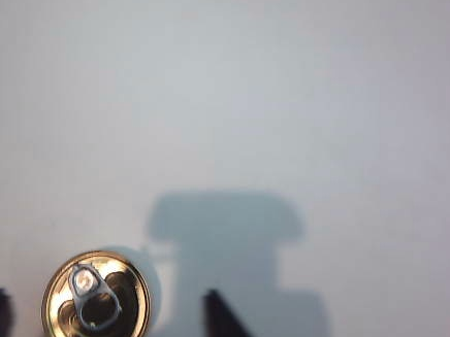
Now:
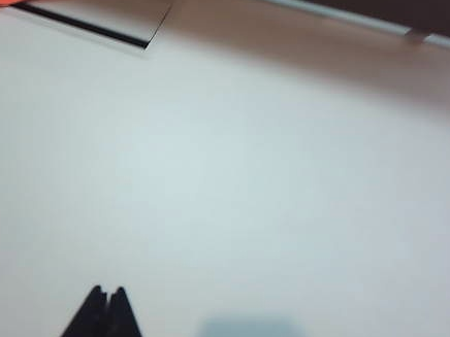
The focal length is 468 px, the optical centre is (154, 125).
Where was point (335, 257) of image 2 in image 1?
[394, 71]
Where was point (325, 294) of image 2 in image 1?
[372, 121]
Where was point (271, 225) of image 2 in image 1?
[303, 22]
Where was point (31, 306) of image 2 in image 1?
out of view
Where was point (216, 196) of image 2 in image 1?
out of view
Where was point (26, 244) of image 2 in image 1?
out of view
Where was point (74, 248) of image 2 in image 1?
[4, 36]
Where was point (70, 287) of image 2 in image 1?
out of view
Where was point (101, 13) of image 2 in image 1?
out of view
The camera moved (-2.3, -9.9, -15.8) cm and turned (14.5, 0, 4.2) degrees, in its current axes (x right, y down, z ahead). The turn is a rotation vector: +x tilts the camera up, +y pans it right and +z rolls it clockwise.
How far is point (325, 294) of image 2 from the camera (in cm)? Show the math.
Match in image 1: (372, 121)
Lens distortion: small
With the camera's turn undone = (372, 121) rotated by (-14.5, 0, -4.2) degrees = (381, 225)
Shift in y = 225 - 294 = -69 px
Pixels from centre = 225 - 125 = 100 px
Depth = (focal length * move down - pixels from centre * move ahead) / shift = (468 * (-9.9) - 100 * (-15.8)) / (-69) = (-4633.2 - (-1580)) / (-69) = -3053.2 / (-69) = 44.2 cm
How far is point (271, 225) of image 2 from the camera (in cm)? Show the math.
Match in image 1: (303, 22)
Lens distortion: small
With the camera's turn undone = (303, 22) rotated by (-14.5, 0, -4.2) degrees = (296, 132)
Shift in y = 132 - 225 = -93 px
Pixels from centre = 132 - 125 = 7 px
Depth = (focal length * move down - pixels from centre * move ahead) / shift = (468 * (-9.9) - 7 * (-15.8)) / (-93) = (-4633.2 - (-110.6)) / (-93) = -4522.6 / (-93) = 48.6 cm
